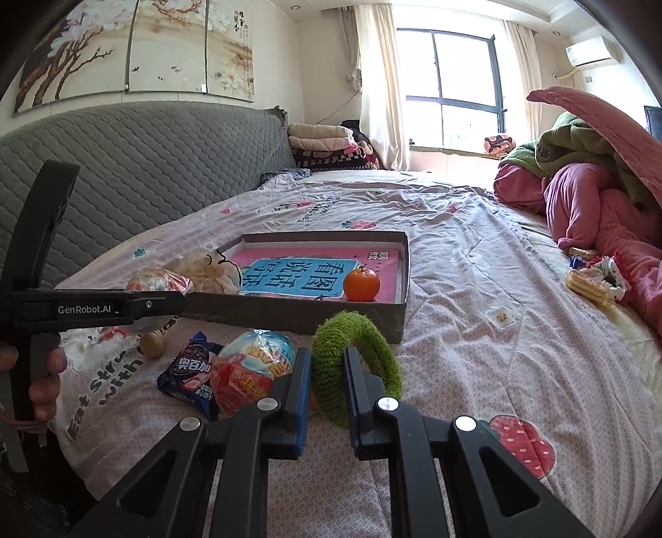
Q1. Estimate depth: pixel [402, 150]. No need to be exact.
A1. About 2.3 meters.

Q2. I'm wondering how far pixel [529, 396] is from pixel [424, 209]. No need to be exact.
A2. About 0.6 meters.

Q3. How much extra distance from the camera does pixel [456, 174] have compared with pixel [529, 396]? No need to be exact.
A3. About 2.3 meters.

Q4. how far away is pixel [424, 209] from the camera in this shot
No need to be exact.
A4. About 0.6 meters.

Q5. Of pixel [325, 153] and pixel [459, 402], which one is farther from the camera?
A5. Pixel [325, 153].

